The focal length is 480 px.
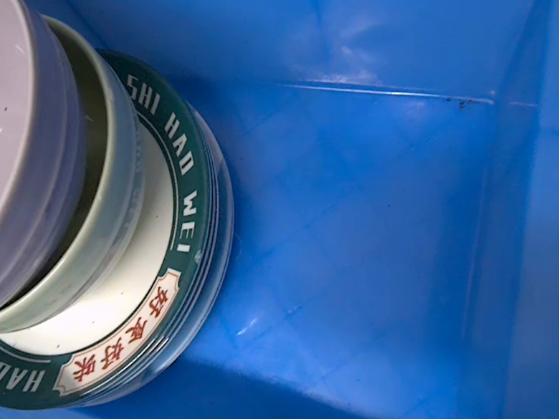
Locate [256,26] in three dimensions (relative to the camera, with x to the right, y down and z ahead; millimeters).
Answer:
(-13, -91, 261)

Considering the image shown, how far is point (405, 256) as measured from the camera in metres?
0.263

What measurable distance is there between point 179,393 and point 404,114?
19.8 centimetres

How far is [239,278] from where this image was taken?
0.282m

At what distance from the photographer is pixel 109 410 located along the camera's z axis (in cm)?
27.4

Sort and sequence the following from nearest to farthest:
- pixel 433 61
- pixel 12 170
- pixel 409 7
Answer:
pixel 12 170
pixel 409 7
pixel 433 61

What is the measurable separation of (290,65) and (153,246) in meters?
0.127

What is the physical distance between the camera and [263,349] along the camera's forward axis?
26.6 cm

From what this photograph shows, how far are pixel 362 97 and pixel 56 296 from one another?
199 mm

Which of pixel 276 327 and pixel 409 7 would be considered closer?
pixel 409 7

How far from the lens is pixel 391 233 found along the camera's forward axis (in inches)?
10.55

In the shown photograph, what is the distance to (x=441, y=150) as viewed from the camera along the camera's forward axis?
0.275 meters

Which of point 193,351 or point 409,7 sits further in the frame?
point 193,351

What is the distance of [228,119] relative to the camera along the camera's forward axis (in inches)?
12.37

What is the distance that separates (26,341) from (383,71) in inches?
9.77

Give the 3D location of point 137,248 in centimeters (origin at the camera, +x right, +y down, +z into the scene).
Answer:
(-8.1, 2.2, 27.0)

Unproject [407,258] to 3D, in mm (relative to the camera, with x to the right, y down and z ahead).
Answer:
(67, 25, 262)

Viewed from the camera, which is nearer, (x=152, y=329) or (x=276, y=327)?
(x=152, y=329)

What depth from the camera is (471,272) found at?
25.2 centimetres

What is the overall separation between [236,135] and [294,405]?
0.156 metres

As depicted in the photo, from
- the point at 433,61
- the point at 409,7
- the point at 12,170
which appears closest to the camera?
the point at 12,170

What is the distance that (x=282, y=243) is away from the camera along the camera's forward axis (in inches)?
11.07

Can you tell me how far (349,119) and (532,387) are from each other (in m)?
0.178
